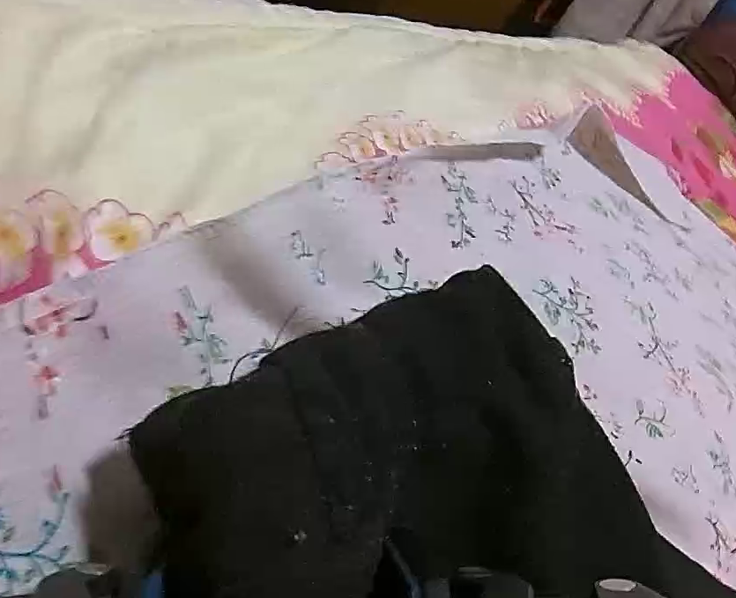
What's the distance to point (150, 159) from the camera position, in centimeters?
18.1
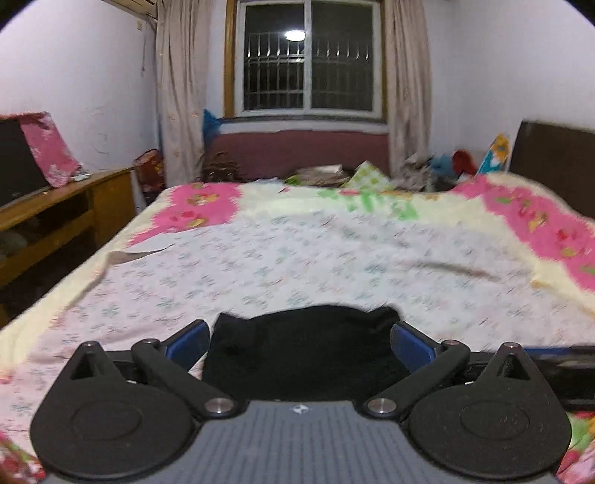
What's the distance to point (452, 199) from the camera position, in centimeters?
99.6
